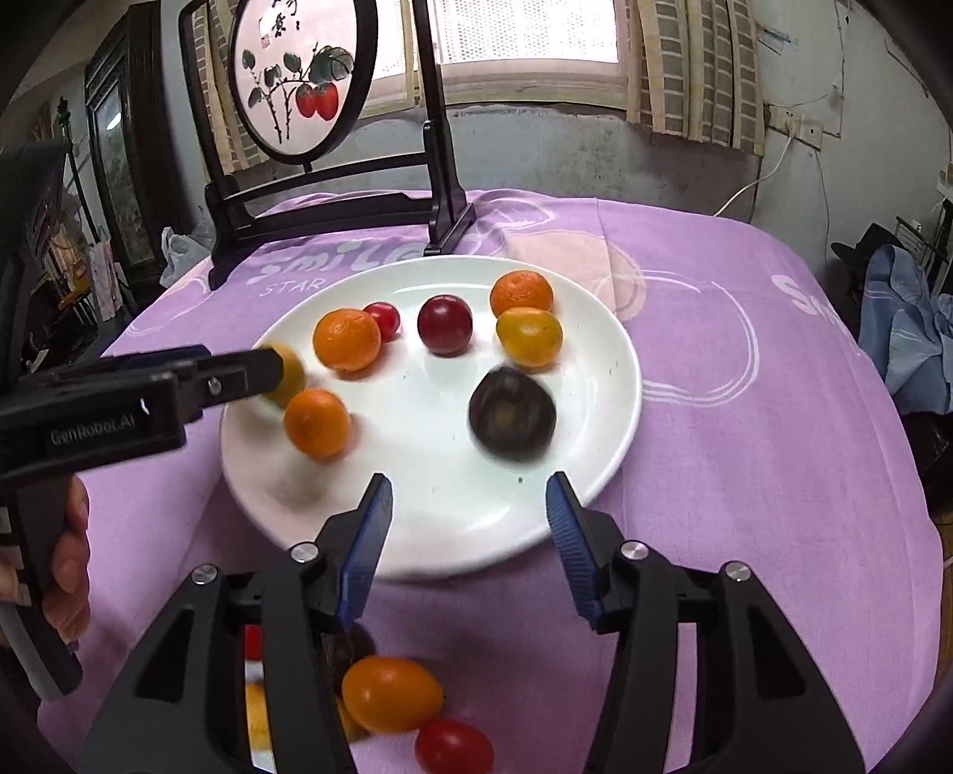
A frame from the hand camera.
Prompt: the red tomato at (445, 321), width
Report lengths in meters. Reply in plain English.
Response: The estimated width of the red tomato at (445, 321) is 0.036 meters.

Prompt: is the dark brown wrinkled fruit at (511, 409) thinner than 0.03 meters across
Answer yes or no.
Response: no

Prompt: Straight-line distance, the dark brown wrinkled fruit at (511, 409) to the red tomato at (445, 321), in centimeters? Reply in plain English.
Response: Taking depth into account, the dark brown wrinkled fruit at (511, 409) and the red tomato at (445, 321) are 8.1 centimeters apart.

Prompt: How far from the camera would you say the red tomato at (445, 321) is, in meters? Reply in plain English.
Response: In camera coordinates, the red tomato at (445, 321) has a depth of 0.229 meters.

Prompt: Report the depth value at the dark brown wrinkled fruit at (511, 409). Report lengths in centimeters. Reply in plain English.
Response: The estimated depth of the dark brown wrinkled fruit at (511, 409) from the camera is 17.9 centimeters.

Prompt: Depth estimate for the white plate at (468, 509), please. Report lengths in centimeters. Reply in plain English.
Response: The white plate at (468, 509) is at a depth of 16.9 centimeters.

